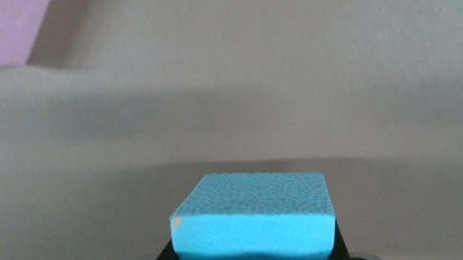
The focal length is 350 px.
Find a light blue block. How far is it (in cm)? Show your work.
Pixel: (254, 234)
Endpoints: (173, 246), (332, 246)
Size in pixels = 332 - 173 = 159 px
Actual size ≈ 5.6 cm
Depth = focal length × actual size / size in pixels = 350 × 5.6 / 159 = 12.3 cm
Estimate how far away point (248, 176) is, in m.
0.163
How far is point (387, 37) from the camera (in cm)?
22.3
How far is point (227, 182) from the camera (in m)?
0.155
